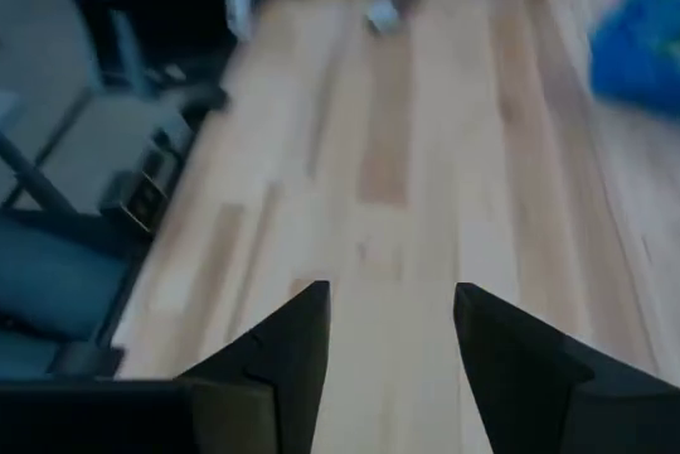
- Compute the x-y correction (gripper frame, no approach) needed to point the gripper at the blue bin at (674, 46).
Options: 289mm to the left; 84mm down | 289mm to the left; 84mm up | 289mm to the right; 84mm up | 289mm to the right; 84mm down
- 289mm to the right; 84mm up
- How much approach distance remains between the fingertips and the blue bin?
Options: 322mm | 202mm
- 322mm
